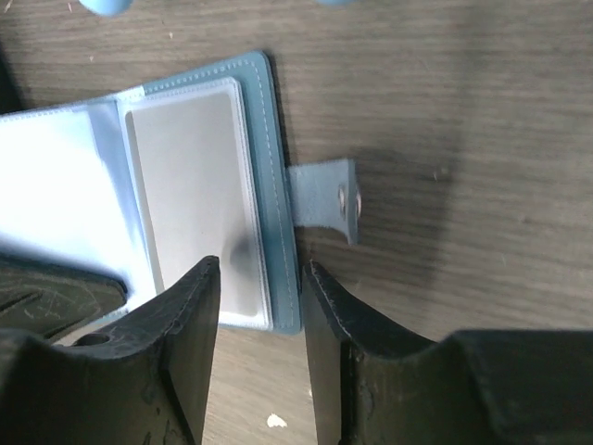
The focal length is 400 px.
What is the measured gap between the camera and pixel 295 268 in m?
0.149

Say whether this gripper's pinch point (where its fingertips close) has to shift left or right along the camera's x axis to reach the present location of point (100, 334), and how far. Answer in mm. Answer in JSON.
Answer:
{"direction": "left", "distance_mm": 24}

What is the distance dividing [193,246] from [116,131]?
5.9cm

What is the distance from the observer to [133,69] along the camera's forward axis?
16.6 cm

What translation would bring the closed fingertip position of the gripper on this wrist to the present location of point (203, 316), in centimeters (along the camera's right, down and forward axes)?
(-1.2, 0.9, -4.0)

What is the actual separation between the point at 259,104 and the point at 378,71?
0.135ft

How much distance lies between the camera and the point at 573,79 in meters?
0.106

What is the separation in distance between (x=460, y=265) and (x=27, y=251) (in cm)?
17.5

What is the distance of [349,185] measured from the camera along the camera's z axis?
138 mm

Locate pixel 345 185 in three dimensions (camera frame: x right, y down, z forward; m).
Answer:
(0.016, -0.013, 0.139)

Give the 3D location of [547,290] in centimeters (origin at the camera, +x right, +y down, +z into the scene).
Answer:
(7.3, 2.0, 12.1)

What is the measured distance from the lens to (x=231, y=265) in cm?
15.9

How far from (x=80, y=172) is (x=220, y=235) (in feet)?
0.221

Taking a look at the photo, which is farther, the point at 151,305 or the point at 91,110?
the point at 91,110

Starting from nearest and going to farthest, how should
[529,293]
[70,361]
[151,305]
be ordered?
[70,361] → [151,305] → [529,293]

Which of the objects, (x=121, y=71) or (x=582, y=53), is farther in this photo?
(x=121, y=71)

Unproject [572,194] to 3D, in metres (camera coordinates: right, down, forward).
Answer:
(0.074, -0.008, 0.113)

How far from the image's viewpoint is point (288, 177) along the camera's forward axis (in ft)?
0.478

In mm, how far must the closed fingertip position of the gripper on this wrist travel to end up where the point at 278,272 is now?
8

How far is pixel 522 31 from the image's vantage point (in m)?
0.108

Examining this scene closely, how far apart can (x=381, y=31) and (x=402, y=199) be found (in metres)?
0.052

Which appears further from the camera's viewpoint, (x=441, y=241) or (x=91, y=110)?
(x=91, y=110)

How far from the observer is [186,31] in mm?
151

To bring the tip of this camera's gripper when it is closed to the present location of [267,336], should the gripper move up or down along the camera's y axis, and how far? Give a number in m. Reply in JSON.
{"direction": "down", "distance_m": 0.031}

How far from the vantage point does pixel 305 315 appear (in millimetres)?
138

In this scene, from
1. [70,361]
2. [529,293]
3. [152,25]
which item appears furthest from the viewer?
[152,25]

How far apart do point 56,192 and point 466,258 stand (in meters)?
0.161
